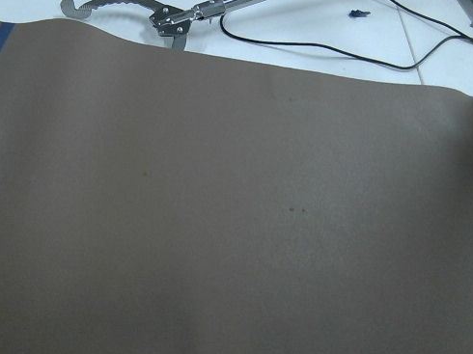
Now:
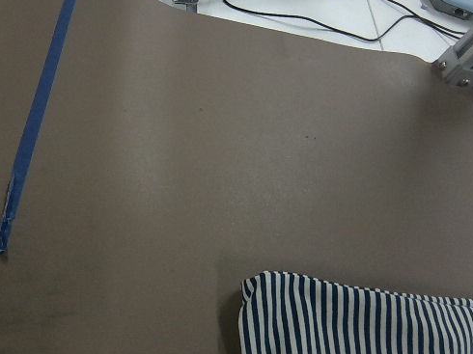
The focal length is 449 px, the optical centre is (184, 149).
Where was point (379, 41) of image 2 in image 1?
[417, 69]
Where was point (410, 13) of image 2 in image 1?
[456, 33]
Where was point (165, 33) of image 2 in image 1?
[114, 74]
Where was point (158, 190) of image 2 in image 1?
[63, 295]
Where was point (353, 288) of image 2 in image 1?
out of view
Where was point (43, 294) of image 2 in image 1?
out of view
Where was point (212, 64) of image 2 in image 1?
[170, 111]
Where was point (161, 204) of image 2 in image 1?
[64, 316]
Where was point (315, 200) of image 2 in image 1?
[296, 305]
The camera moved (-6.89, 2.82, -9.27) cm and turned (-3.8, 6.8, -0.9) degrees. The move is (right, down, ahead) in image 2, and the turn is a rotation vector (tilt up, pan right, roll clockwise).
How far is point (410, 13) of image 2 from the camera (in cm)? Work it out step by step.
Same point in image 1: (456, 33)
Lens distortion: small
Corrected for the turn = (456, 33) rotated by (3.8, -6.8, 0.9) degrees = (394, 13)
Parallax in x = 394 − 410 = -16 px
Pixels from centre = 394 − 184 = 210 px
Depth = (focal length × move right − pixels from centre × move ahead) ÷ parallax = (449 × (-6.89) − 210 × (-9.27)) ÷ (-16) = (-3093.61 − (-1946.7)) ÷ (-16) = -1146.91 ÷ (-16) = 71.7 cm
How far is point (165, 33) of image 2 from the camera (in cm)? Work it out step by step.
Same point in image 1: (114, 74)
Lens distortion: small
Corrected for the turn = (114, 74) rotated by (3.8, -6.8, 0.9) degrees = (58, 39)
Parallax in x = 58 − 165 = -107 px
Pixels from centre = 58 − 184 = -126 px
Depth = (focal length × move right − pixels from centre × move ahead) ÷ parallax = (449 × (-6.89) − (-126) × (-9.27)) ÷ (-107) = (-3093.61 − 1168.02) ÷ (-107) = -4261.63 ÷ (-107) = 39.8 cm
